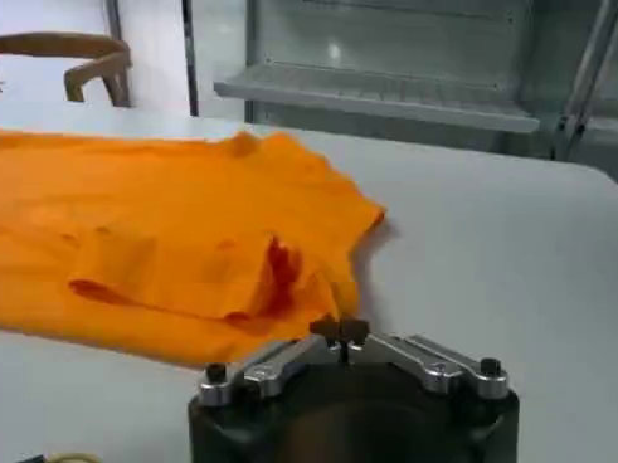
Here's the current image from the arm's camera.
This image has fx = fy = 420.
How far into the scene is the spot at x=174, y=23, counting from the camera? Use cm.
174.4 cm
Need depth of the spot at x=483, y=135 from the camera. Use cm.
140.9 cm
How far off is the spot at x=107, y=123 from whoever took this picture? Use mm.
611 mm
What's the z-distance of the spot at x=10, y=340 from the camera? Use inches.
9.6 in
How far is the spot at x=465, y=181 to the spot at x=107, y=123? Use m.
0.499 m
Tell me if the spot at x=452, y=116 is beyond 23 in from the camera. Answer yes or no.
yes
